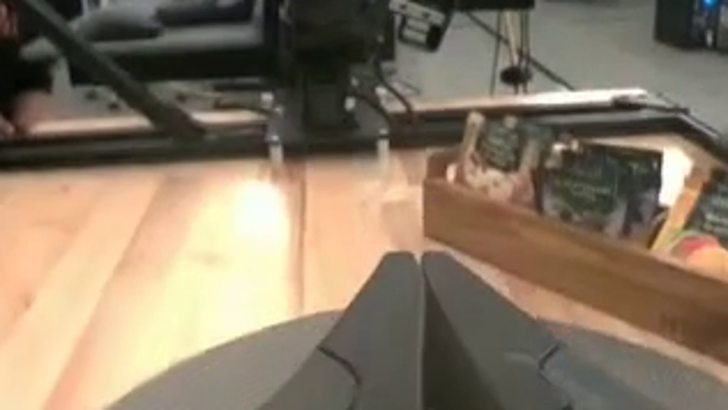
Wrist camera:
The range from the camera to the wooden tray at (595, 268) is 463 millimeters.
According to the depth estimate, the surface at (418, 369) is 72 millimeters from the camera.
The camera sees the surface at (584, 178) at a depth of 491 millimeters.
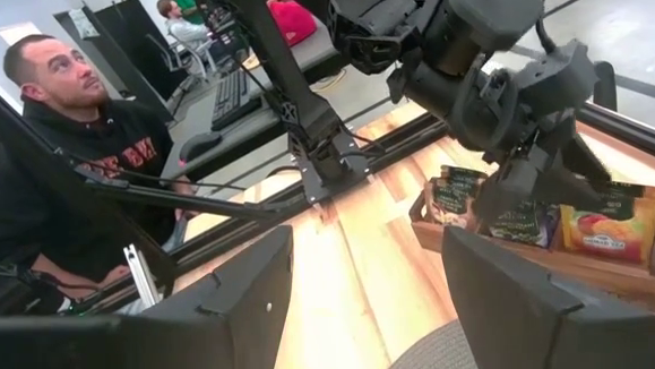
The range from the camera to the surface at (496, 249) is 86 millimeters.
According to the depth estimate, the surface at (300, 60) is 891 millimeters from the camera.
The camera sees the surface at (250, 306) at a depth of 67 millimeters.
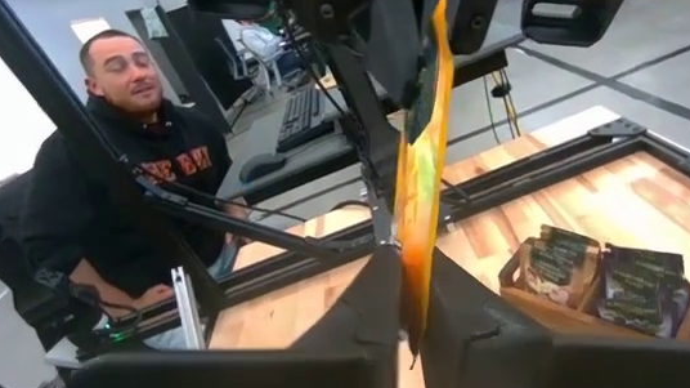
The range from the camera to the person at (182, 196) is 645 millimeters.
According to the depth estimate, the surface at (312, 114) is 1136 millimeters from the camera.
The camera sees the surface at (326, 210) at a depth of 867 millimeters.
